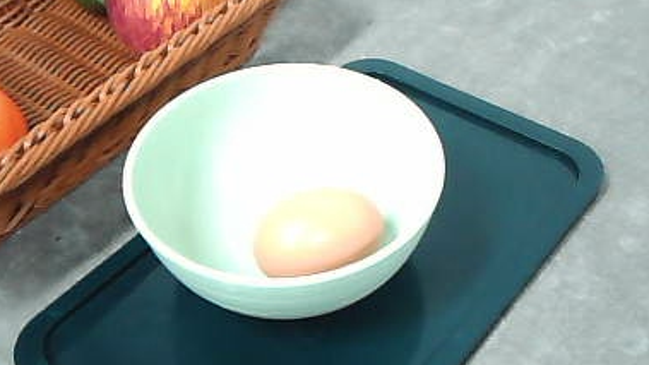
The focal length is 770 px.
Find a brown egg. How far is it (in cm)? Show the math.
Position in the image: (321, 232)
Opposite edges: (253, 241), (384, 220)
Span in the image = sqrt((384 - 253)^2 + (241 - 220)^2) = 133 px
True span: about 5.7 cm
Distance = focal length * true span / span in the image = 770 * 5.7 / 133 = 33.0 cm
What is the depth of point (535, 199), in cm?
38.2
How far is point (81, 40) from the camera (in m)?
0.474
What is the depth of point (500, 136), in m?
0.412
